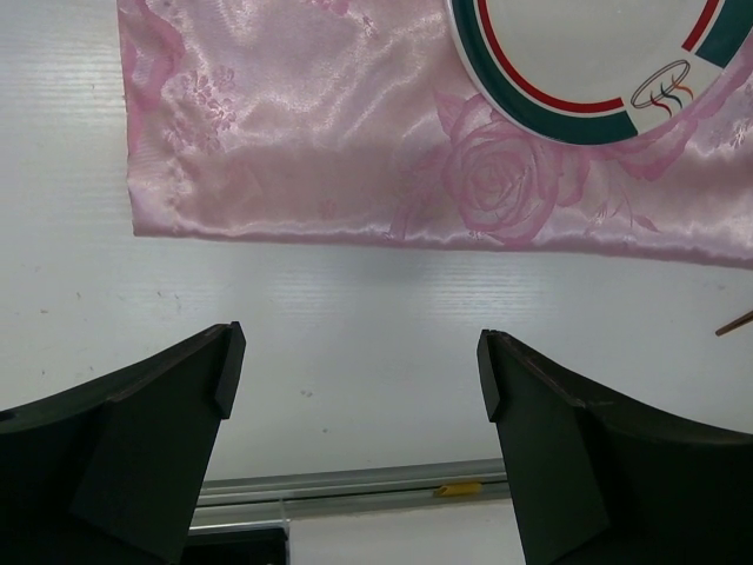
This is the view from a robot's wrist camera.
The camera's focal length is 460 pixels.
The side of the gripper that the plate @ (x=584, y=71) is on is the right.
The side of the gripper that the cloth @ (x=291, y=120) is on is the left.
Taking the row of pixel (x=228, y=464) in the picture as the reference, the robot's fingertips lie above it.
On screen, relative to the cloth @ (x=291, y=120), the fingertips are lower.
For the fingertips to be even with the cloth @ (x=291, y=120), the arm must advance 17.1 cm.
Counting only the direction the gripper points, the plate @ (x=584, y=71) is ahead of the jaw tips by 20.7 cm.
